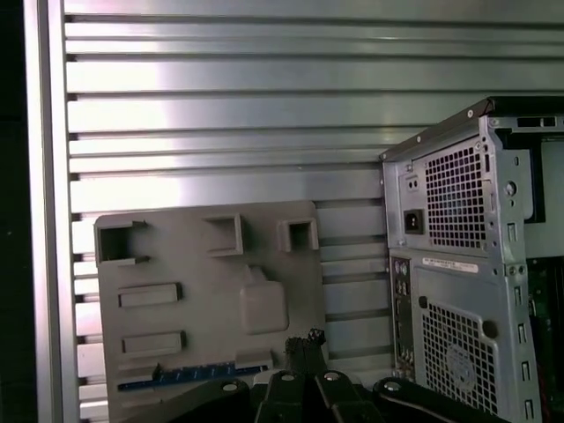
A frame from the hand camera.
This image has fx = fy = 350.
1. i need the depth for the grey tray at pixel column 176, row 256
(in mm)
342 mm.
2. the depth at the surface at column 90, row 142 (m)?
0.345 m.
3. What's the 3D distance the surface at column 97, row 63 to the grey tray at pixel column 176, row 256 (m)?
0.210 m.
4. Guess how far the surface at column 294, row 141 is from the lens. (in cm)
36.9 cm.
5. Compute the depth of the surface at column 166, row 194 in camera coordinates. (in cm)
35.0 cm.
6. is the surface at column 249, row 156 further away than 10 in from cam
Yes.
